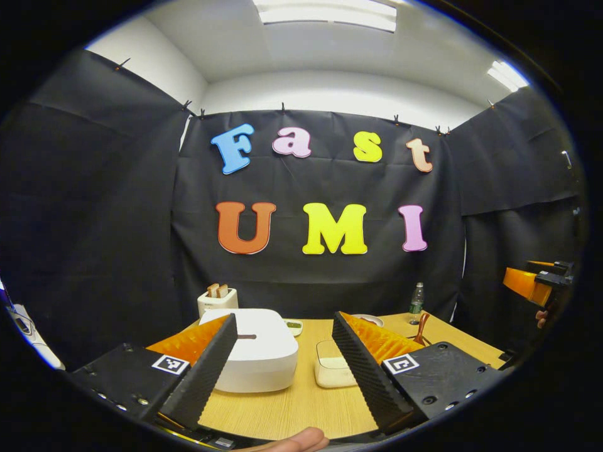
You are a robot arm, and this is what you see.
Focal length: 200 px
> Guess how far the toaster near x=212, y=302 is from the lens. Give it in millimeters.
606
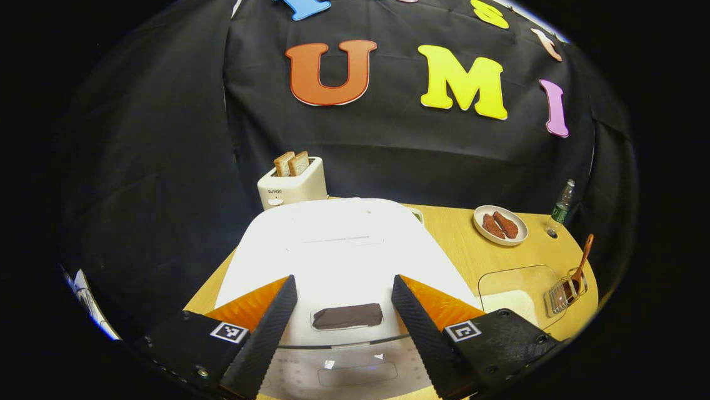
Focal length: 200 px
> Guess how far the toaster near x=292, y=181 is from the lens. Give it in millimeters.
407
